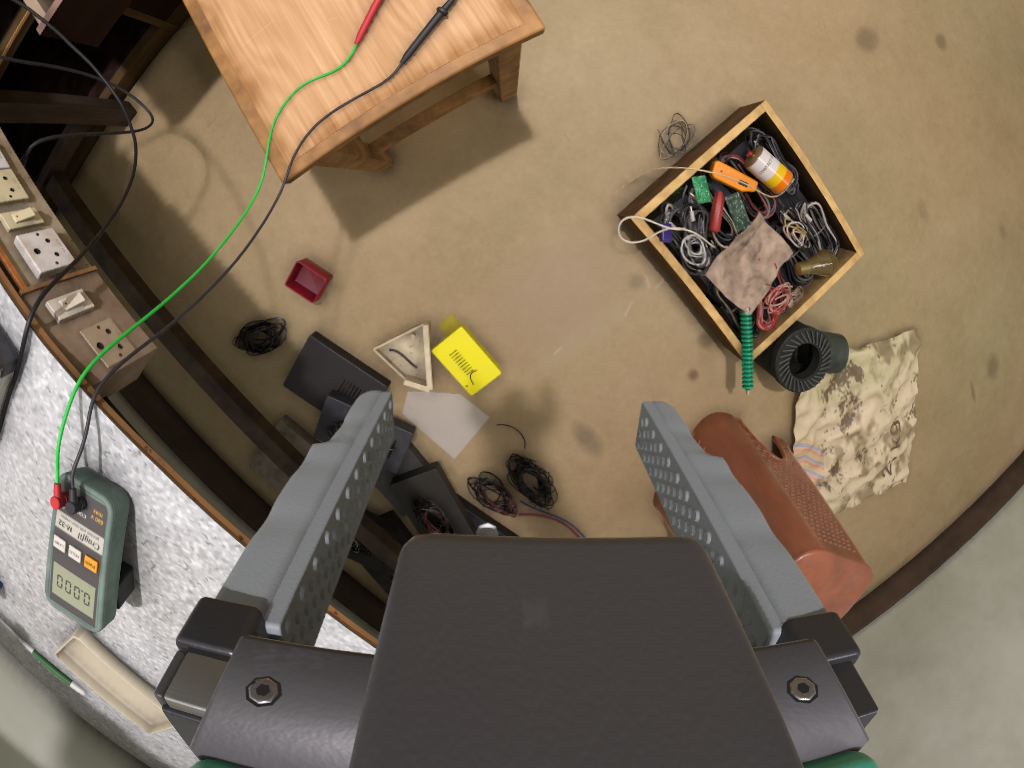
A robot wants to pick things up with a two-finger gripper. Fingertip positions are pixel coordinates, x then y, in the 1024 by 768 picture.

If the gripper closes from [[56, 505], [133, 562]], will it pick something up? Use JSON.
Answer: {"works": true}

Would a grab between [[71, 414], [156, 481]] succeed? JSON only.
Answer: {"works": false, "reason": "misses"}

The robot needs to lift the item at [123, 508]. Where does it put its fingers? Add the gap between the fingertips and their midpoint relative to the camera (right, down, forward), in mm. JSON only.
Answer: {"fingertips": [[58, 488], [133, 535]], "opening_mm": 82, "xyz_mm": [-323, 99, 299]}

